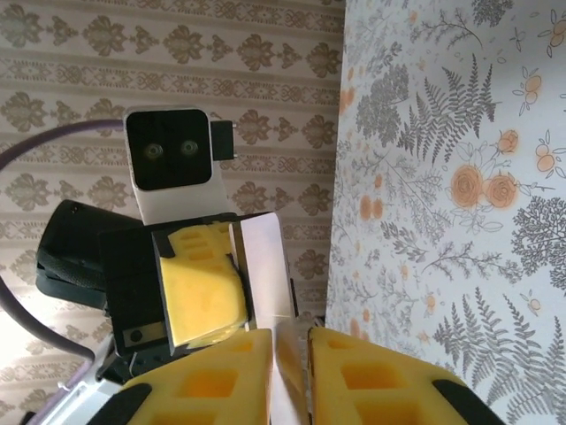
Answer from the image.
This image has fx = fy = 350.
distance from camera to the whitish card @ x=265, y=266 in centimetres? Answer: 11.0
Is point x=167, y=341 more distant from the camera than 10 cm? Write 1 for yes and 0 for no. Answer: 1
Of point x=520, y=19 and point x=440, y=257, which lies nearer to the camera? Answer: point x=520, y=19
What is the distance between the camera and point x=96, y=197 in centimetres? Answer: 63.9
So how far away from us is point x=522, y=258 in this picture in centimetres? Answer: 26.0
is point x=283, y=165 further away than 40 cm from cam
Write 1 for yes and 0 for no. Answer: 1
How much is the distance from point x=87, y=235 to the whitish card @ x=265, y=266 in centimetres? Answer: 17.6
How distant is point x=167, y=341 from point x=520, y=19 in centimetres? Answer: 33.9
